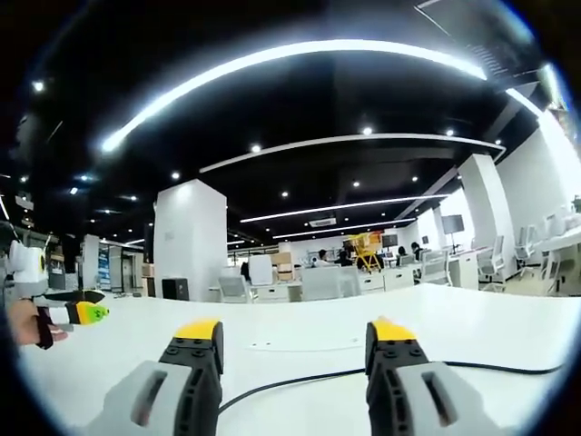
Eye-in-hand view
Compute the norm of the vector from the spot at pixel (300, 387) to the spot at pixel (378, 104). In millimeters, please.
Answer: Roughly 2972 millimeters.
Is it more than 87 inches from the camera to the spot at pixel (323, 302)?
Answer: No.
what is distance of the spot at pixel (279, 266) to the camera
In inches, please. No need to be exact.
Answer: Roughly 129 inches.
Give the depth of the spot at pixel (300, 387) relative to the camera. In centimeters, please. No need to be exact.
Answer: Roughly 21 centimeters.
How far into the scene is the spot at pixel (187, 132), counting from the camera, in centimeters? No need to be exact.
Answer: Roughly 229 centimeters.
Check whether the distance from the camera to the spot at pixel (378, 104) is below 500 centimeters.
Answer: Yes.
